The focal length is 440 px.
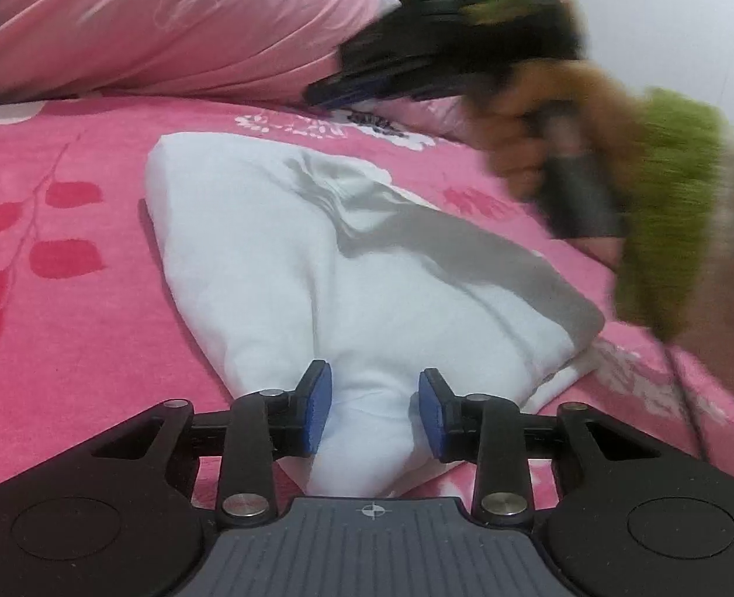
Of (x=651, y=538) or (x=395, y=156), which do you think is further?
(x=395, y=156)

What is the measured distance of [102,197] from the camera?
0.856ft

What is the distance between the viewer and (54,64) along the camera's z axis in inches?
13.70

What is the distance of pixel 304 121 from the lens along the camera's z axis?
58.7cm

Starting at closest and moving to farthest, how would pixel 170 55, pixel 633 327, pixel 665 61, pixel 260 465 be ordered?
pixel 260 465 → pixel 633 327 → pixel 170 55 → pixel 665 61

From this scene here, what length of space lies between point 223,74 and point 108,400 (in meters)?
0.502

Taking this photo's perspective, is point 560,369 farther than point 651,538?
Yes

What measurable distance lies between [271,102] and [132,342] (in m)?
0.533

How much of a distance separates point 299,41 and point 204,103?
0.154m

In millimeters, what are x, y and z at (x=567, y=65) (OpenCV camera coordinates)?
(102, -117, 183)

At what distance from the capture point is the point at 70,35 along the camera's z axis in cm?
33.1

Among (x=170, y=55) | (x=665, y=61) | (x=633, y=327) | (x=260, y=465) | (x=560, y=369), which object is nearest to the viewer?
(x=260, y=465)

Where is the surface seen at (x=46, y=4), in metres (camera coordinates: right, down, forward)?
(-0.343, -0.302, 0.285)

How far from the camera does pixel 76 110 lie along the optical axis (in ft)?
1.242

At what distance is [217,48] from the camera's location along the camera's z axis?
46.3cm

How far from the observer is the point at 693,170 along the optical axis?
152 millimetres

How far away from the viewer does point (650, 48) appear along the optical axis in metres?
1.112

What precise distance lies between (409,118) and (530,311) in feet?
2.290

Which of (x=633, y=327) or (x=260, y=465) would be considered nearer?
(x=260, y=465)

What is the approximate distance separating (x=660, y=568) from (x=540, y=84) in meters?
0.214

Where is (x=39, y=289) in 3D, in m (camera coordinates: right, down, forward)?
(-0.161, -0.002, 0.171)

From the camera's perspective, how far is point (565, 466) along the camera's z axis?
0.078m

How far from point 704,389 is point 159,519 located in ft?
1.139
